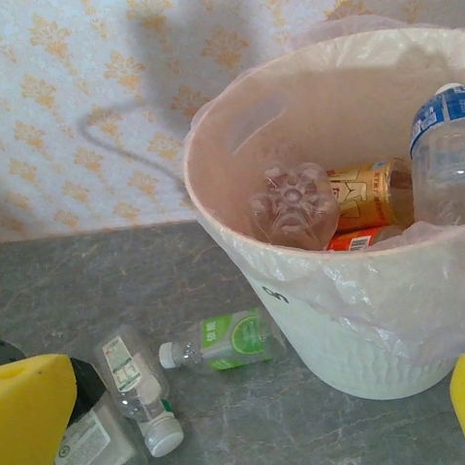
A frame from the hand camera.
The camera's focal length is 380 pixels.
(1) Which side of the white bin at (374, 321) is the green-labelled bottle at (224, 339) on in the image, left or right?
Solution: left
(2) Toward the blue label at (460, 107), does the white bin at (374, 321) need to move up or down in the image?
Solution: up
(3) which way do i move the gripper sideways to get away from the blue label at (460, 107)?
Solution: left
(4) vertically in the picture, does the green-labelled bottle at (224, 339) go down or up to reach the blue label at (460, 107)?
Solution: up
